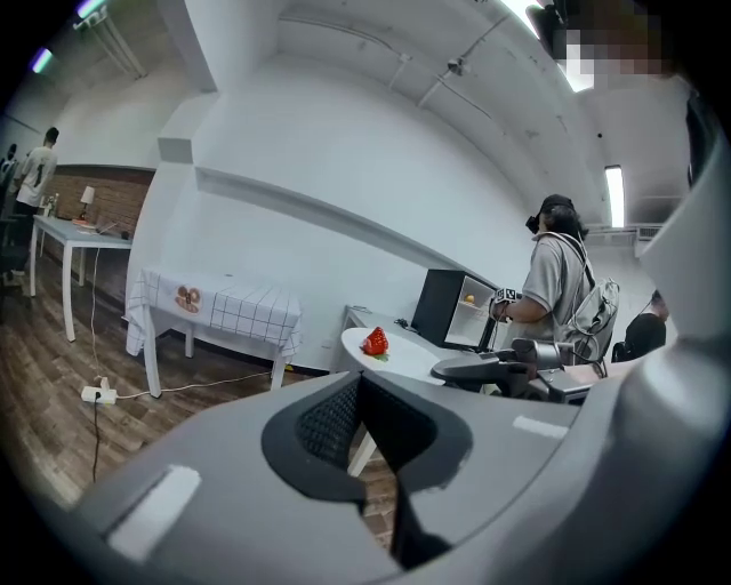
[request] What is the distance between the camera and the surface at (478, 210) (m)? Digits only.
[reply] 1.66
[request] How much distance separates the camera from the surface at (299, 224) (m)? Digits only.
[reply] 1.25
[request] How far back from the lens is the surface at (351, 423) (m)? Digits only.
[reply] 0.09
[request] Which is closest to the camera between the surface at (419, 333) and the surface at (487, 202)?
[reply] surface at (419, 333)
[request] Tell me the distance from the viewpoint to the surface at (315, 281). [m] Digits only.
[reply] 1.35
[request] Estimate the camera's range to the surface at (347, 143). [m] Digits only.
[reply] 1.14
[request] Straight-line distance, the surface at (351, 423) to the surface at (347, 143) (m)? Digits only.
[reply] 1.65
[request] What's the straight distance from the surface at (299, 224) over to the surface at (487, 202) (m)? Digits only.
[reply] 2.12
